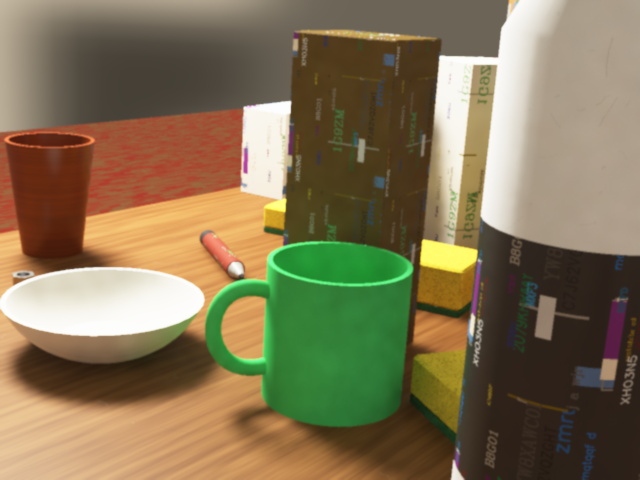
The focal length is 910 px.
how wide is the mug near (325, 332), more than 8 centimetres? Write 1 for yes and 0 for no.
1
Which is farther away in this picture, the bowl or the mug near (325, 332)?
the bowl
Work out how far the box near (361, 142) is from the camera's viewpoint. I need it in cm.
57.1 centimetres
